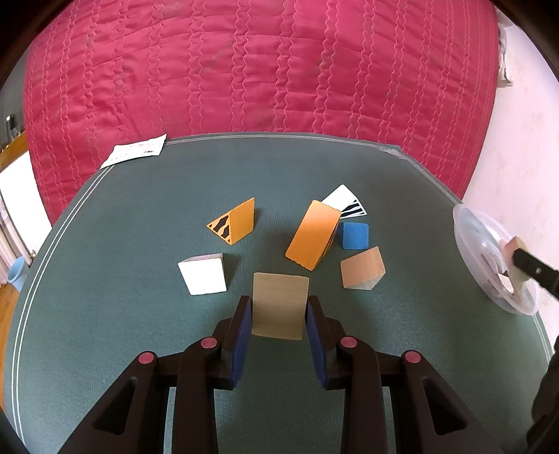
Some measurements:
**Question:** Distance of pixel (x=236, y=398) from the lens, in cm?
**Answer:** About 10.9 cm from the camera.

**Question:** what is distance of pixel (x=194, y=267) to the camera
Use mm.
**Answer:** Approximately 138 mm.

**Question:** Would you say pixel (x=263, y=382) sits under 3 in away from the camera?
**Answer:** No

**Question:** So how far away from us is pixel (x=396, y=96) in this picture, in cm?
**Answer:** Pixel (x=396, y=96) sits about 42.5 cm away.

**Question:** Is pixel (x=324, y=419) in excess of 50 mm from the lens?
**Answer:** Yes

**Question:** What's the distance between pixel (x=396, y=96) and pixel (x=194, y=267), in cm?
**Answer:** roughly 63.7 cm

